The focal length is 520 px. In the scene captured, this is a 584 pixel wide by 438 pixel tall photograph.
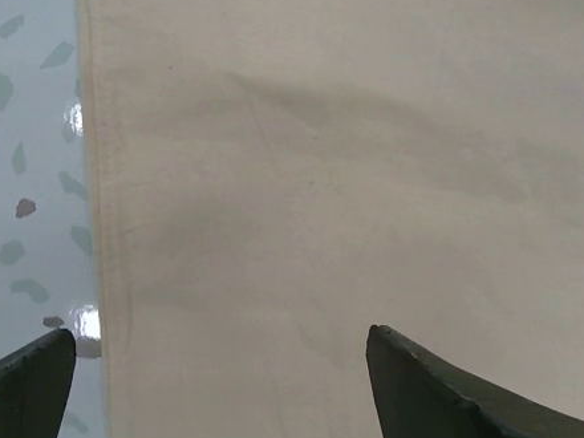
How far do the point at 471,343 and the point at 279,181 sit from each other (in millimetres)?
124

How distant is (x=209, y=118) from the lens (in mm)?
245

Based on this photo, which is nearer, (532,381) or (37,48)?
(37,48)

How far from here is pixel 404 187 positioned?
0.25 meters

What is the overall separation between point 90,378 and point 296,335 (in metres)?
0.11

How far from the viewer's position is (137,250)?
0.808 ft

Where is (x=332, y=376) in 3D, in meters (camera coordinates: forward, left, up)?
(0.255, -0.020, -0.078)

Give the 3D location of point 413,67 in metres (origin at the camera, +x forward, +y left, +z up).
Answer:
(0.250, -0.056, 0.070)

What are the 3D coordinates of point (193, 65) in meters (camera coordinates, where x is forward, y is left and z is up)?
(0.243, 0.047, 0.072)

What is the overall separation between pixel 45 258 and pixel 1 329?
0.143ft

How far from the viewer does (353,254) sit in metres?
0.25

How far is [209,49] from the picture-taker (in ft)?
0.80

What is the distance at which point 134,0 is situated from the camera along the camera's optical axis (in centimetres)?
24.0

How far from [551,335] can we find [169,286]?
0.19 m

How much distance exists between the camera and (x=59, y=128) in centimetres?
24.2

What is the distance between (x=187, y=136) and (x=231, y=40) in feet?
0.16

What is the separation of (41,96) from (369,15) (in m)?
0.16

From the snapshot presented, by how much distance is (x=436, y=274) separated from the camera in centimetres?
25.6

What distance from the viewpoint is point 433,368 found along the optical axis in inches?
4.32
